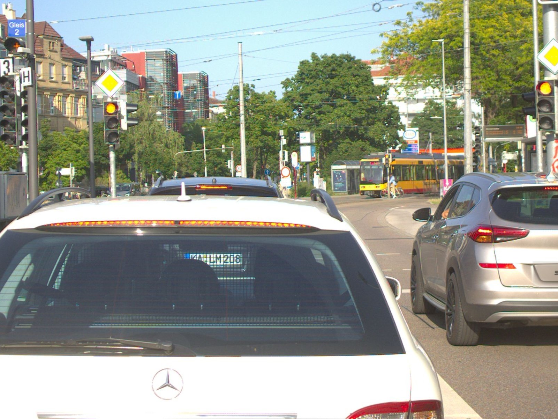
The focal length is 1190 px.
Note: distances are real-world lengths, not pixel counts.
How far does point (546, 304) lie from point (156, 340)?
24.6ft

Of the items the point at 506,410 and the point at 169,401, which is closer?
the point at 169,401

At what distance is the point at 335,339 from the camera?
362cm

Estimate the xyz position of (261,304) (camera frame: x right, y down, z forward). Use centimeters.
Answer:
(-5, 28, 347)

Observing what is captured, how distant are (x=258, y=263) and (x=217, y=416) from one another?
54 centimetres

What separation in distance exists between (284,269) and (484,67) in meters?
68.8

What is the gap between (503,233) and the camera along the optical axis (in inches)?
415

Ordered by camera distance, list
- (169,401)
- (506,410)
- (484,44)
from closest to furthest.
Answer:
(169,401) → (506,410) → (484,44)

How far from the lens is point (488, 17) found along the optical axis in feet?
232

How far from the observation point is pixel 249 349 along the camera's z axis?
11.0 feet

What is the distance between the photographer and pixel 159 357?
329cm

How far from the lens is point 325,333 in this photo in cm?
361

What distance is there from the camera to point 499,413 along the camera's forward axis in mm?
8131

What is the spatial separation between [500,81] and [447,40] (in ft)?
18.9

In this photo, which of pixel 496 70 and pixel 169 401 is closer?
pixel 169 401

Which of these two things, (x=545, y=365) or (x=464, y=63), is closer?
(x=545, y=365)

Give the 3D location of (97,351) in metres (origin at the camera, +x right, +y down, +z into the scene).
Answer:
(-0.49, 0.38, 3.23)

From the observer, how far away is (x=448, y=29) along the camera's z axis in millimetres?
67867

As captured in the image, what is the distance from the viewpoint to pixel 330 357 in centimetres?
341

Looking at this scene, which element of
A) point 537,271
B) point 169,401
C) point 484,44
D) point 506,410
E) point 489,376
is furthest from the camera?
point 484,44

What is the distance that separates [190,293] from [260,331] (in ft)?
1.48

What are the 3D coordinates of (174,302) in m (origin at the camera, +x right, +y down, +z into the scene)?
(-0.31, 0.28, 3.57)

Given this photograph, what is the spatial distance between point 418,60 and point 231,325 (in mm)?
69963
